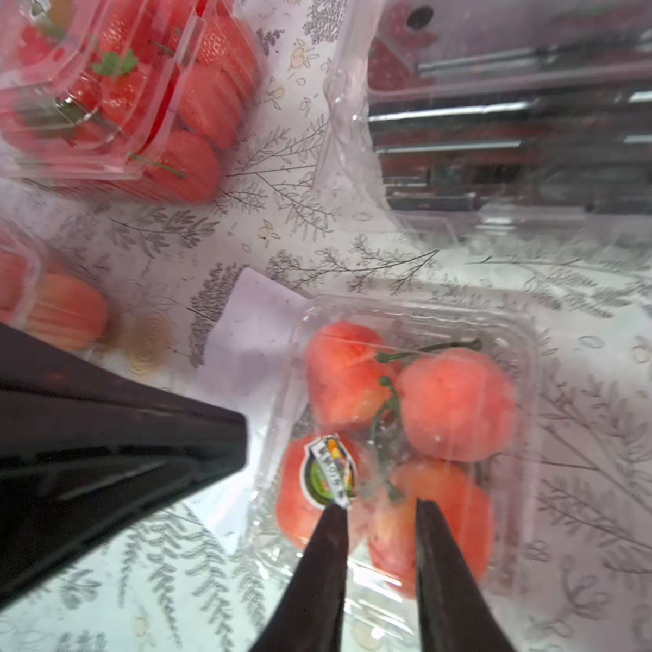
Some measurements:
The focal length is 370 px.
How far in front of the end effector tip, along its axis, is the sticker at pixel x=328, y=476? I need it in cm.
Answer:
2.6 cm
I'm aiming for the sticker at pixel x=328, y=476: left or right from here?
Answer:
left
